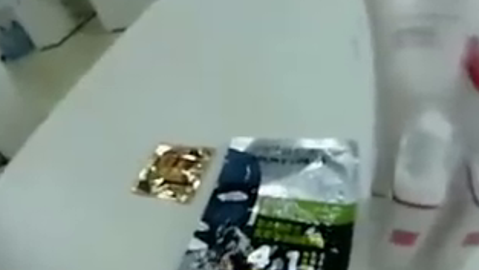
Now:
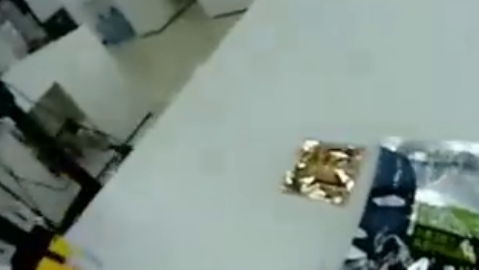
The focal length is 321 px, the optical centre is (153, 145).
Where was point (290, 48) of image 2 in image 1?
[158, 60]
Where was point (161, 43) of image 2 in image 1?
[59, 56]
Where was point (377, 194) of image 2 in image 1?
[221, 190]
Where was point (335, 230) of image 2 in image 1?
[179, 225]
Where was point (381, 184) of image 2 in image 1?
[227, 182]
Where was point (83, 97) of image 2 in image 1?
out of view
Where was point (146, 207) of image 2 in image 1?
[17, 212]
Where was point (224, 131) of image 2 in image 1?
[88, 139]
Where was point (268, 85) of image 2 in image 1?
[133, 95]
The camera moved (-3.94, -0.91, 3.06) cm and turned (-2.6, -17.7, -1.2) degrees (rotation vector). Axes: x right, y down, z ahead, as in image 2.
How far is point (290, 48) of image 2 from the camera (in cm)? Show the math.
In image 1: (158, 60)
Lens distortion: too large to triangulate
Depth ~ 40.6 cm
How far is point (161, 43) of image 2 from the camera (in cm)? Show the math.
In image 1: (59, 56)
Lens distortion: too large to triangulate
Depth ~ 315.0 cm
